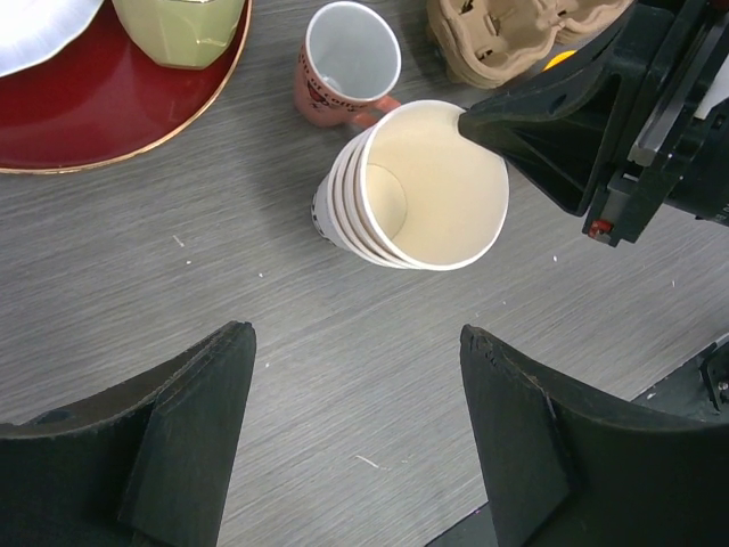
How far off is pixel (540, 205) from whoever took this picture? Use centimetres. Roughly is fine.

The depth is 47 cm.

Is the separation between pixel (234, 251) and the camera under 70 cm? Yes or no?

yes

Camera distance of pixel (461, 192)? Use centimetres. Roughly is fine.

Depth: 28 cm.

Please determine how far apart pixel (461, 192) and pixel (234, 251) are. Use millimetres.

Estimated: 185 mm.

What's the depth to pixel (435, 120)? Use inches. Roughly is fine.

Approximately 10 in.

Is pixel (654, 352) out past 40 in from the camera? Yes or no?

no

